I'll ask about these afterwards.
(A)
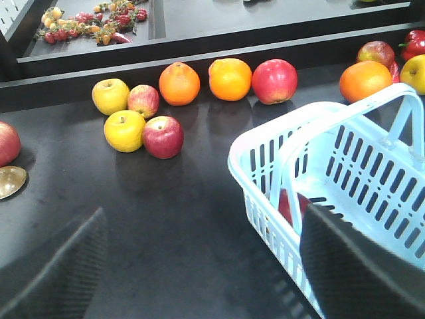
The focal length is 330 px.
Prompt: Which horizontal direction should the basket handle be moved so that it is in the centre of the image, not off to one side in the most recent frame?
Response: left

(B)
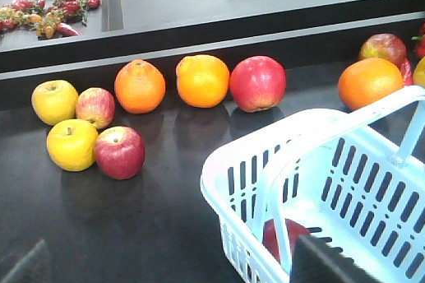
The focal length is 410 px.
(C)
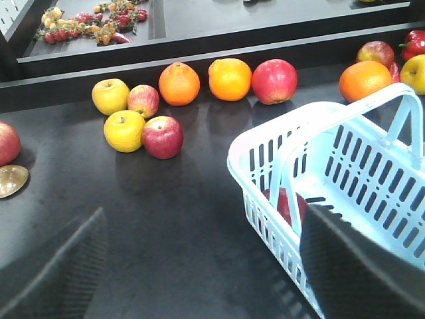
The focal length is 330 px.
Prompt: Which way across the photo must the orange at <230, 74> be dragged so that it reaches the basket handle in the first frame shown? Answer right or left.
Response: right

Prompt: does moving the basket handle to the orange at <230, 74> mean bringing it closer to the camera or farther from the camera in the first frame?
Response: farther

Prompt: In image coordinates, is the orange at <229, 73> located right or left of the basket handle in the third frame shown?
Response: left

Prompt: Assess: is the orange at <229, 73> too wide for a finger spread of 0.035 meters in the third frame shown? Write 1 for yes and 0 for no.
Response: 1

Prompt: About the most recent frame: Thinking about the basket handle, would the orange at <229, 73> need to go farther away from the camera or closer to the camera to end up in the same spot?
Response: closer

